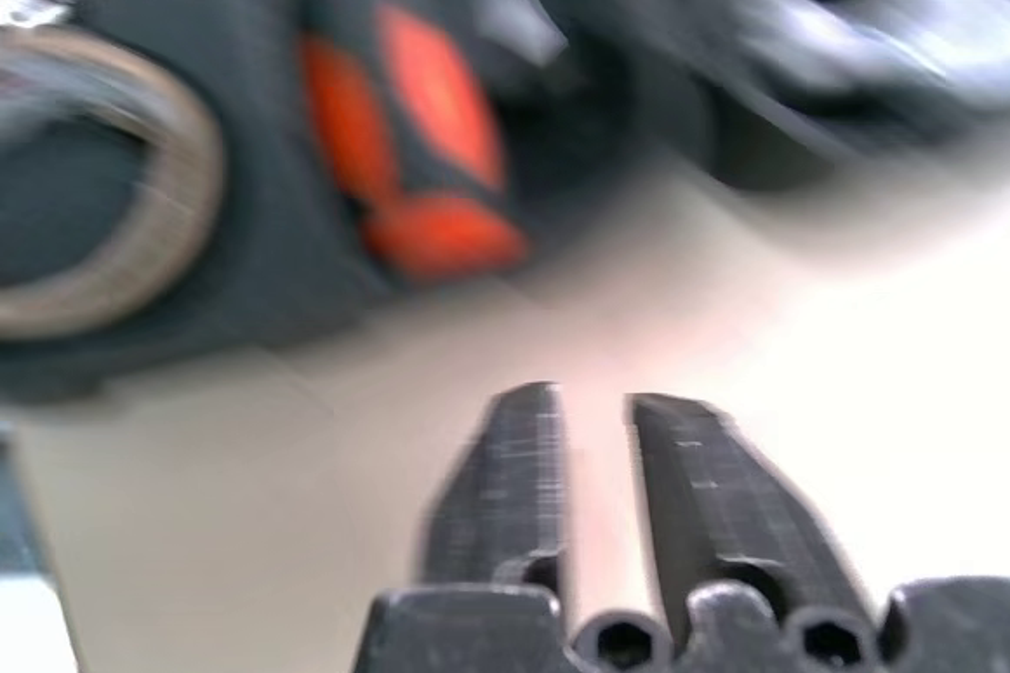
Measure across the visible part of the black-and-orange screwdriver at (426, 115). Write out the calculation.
Actual size ≈ 3.0 cm
Edge pixels: (324, 145), (486, 98)
Size in the image = sqrt((486 - 324)^2 + (145 - 98)^2) = 169 px
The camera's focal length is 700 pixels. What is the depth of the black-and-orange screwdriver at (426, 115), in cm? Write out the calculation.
Distance from the camera = focal length * actual size / size in the image = 700 * 3.0 / 169 = 12.4 cm
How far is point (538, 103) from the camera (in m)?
0.129
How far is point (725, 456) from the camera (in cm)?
8.1
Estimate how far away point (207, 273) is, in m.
0.114
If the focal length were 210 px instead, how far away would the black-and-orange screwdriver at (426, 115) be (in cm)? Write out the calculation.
Distance from the camera = focal length * actual size / size in the image = 210 * 3.0 / 169 = 3.7 cm
